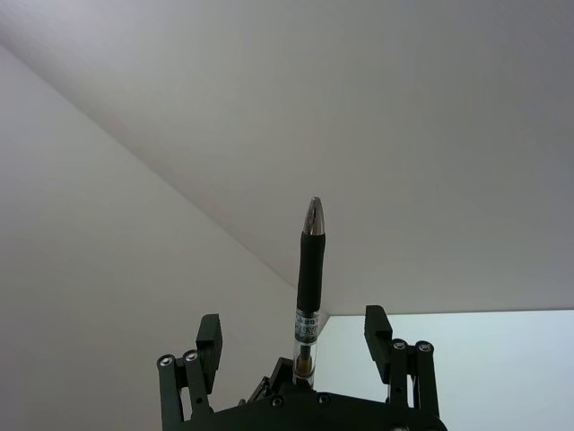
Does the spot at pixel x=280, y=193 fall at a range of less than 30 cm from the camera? no
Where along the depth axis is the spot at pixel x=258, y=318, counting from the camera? approximately 75.8 cm
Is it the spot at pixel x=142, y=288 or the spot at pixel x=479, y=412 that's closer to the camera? the spot at pixel x=479, y=412
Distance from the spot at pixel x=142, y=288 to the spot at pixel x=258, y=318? approximately 24.7 cm
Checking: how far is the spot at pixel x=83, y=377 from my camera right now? approximately 59.1 cm
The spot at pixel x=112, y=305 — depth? approximately 63.6 cm
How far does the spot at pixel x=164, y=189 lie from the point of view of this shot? approximately 72.4 cm
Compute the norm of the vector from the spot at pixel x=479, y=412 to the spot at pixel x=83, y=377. approximately 59.6 cm
